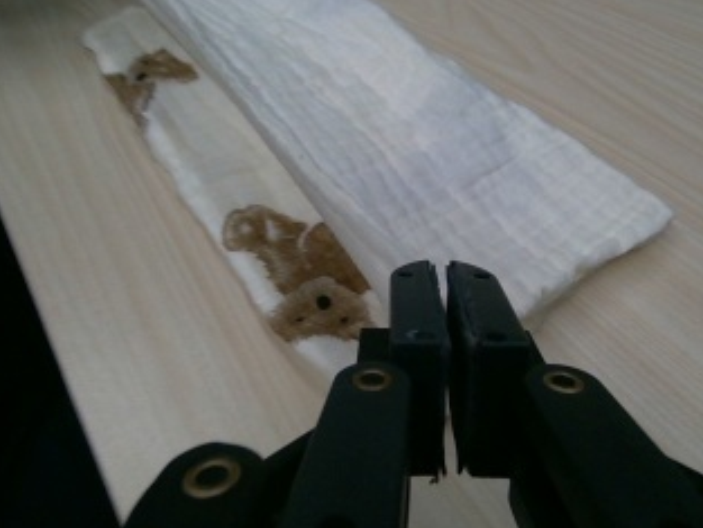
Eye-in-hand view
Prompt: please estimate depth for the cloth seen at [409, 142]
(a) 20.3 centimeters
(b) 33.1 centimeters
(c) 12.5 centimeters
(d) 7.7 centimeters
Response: a

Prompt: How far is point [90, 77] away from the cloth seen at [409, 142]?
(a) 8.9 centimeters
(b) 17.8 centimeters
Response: b

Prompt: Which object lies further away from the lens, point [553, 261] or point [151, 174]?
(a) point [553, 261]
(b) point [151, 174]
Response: b

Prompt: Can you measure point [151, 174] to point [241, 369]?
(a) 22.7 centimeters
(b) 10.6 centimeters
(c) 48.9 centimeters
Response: b

